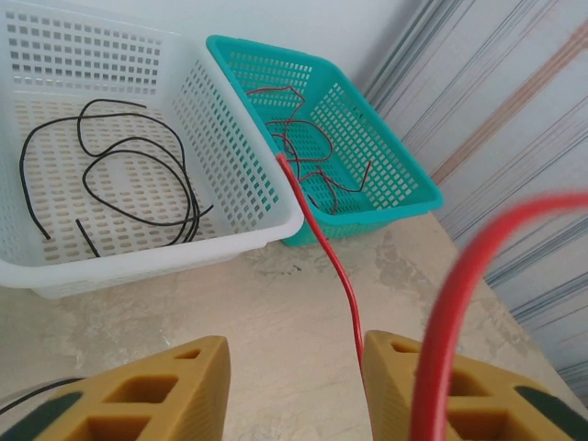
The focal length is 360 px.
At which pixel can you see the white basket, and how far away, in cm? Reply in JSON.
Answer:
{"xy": [225, 175], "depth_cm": 43.2}

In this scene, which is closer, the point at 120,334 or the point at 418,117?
the point at 120,334

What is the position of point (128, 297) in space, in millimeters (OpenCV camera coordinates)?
(-153, 75, 336)

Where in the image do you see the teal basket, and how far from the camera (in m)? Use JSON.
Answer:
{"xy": [394, 170], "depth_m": 0.567}

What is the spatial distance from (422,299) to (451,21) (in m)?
0.541

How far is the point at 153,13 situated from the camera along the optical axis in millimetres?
530

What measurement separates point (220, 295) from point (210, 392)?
0.315 metres

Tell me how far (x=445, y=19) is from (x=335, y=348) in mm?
662

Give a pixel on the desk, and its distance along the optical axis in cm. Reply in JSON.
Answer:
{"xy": [231, 312], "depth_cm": 37.4}

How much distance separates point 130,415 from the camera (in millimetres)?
59

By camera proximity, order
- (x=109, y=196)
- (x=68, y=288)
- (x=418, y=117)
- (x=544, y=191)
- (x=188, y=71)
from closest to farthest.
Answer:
(x=68, y=288) < (x=109, y=196) < (x=188, y=71) < (x=544, y=191) < (x=418, y=117)

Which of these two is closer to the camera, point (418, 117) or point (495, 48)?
point (495, 48)

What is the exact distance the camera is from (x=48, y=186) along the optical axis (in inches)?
14.25

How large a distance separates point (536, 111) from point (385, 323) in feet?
1.493

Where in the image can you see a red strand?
(323,243)

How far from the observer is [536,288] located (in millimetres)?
631

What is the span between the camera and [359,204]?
1.938 ft

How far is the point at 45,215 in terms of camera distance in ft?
1.119

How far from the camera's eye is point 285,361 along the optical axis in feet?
1.207

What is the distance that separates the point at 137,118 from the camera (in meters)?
0.481

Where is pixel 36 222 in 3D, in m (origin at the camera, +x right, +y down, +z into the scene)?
(-0.236, 0.004, 0.329)
